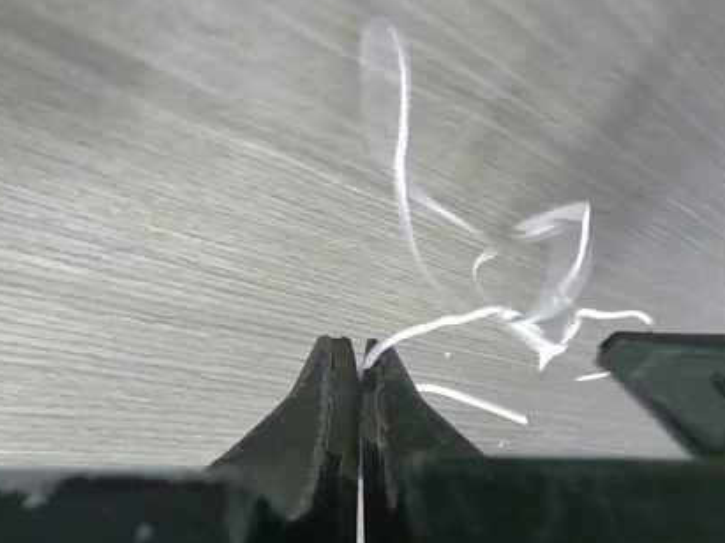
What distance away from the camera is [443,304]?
0.935 ft

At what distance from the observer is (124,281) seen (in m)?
0.205

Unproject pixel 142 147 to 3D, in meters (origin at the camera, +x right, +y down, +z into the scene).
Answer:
(-0.059, -0.033, 0.187)

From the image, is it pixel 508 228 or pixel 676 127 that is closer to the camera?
pixel 508 228

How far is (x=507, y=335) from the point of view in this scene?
0.321 m

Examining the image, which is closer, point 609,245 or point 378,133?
point 378,133

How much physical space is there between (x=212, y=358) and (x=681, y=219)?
24.7 cm

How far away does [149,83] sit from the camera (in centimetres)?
17.9

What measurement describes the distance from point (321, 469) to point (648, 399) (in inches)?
7.09

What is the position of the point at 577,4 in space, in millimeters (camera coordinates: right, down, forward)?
(75, -93, 240)

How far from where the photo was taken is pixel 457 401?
1.078 ft

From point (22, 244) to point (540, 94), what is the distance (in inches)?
7.06

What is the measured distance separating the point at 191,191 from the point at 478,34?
0.105 meters

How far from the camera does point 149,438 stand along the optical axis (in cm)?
24.0

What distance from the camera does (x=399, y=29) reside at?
0.209 m

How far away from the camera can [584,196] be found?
0.977 ft

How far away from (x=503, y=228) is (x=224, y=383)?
125 mm

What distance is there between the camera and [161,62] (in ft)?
0.584

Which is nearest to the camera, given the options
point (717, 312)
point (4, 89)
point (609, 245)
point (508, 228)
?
point (4, 89)

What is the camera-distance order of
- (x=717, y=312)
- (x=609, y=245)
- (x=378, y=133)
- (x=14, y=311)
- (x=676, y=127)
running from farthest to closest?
(x=717, y=312) > (x=609, y=245) > (x=676, y=127) > (x=378, y=133) > (x=14, y=311)

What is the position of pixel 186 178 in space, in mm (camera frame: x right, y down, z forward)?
(-50, -26, 198)

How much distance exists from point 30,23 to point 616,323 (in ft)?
1.015
